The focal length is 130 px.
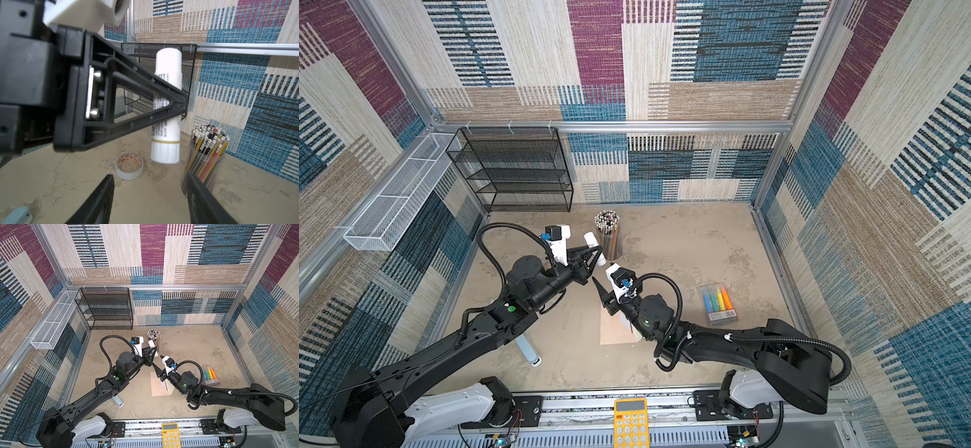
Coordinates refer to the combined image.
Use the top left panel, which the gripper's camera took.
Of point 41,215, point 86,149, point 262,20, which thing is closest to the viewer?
point 86,149

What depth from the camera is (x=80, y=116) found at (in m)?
0.07

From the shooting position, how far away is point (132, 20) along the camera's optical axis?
0.69 meters

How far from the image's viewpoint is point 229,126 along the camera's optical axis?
0.53 meters

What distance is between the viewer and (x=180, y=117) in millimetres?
105

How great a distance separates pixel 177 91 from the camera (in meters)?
0.10

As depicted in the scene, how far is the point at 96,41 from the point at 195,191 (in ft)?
0.34

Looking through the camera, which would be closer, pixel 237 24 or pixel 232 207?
pixel 232 207

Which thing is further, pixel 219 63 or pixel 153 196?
pixel 219 63

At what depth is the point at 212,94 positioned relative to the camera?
1.793 feet

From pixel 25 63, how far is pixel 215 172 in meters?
0.36

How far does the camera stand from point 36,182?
36.4cm

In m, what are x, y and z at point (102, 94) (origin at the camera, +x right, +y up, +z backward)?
(-0.029, 0.010, -0.080)

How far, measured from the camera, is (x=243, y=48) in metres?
0.41

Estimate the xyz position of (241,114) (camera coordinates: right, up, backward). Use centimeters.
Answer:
(36.5, -1.0, -49.4)

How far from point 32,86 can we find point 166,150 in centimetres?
8.6

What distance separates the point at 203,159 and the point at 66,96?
0.979ft

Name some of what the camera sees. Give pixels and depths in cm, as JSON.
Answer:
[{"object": "white tape roll", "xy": [129, 166], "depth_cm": 43.1}]
